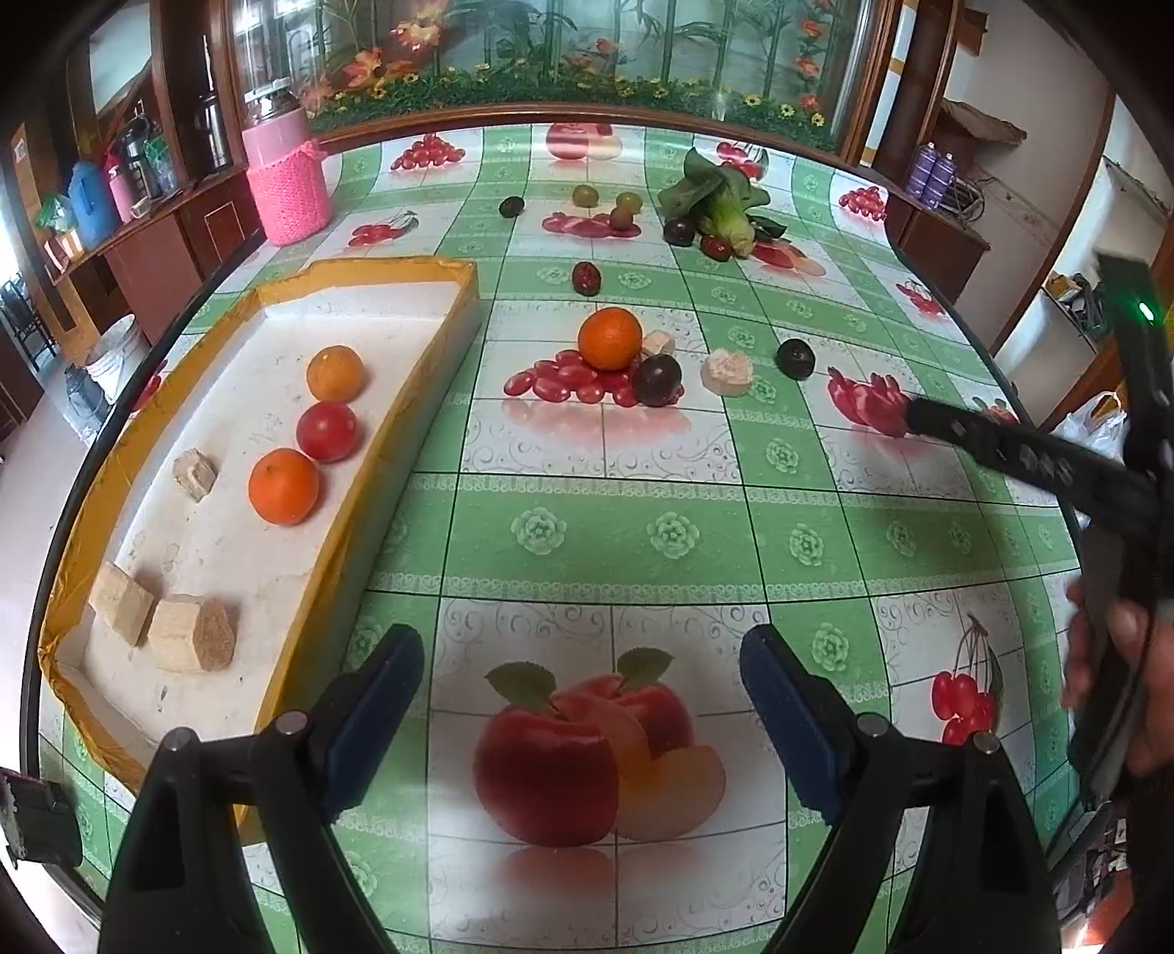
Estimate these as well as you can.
Prompt: Scrolling through this picture from its upper end, which of the tomato located at (327, 432) or the red date do you come across first?
Response: the red date

Prompt: Were this image turned on its side clockwise, would the tomato located at (327, 432) be shown above or below the red date?
Response: above

Prompt: Going left to right through the image, is the red date the first of the red date and the tomato located at (327, 432) you would count?
Response: no

Prompt: In pixel coordinates where y counts downward from the top row, which of the tomato located at (327, 432) or the red date has the smaller y value?
Response: the red date

